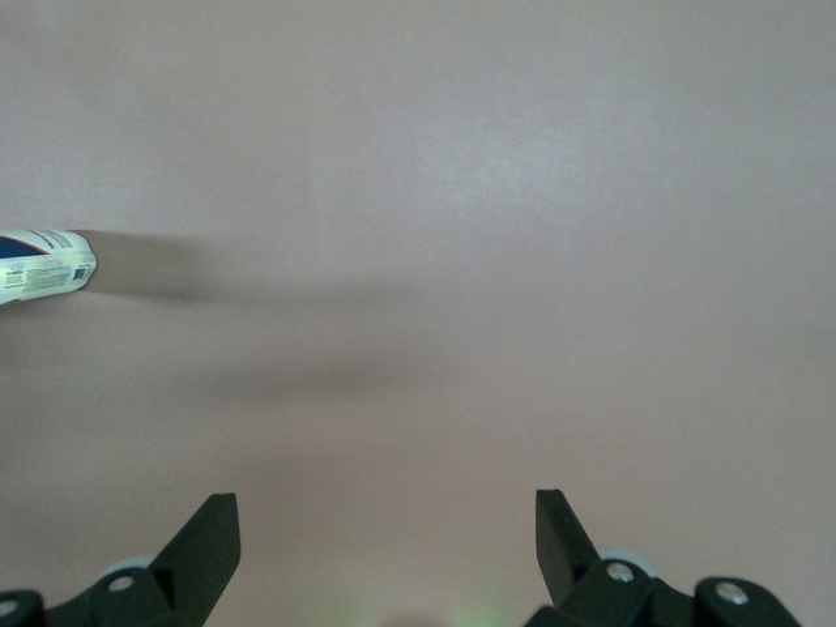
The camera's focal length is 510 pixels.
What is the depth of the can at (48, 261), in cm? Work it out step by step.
Real size ≈ 7.1 cm
Edge pixels: (48, 230), (48, 295)
Size in pixels = 295 − 230 = 65 px
Depth = focal length × real size ÷ size in pixels = 510 × 7.1 ÷ 65 = 55.7 cm
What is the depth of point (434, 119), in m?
0.57
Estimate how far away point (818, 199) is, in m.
0.59
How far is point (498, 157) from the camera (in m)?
0.58
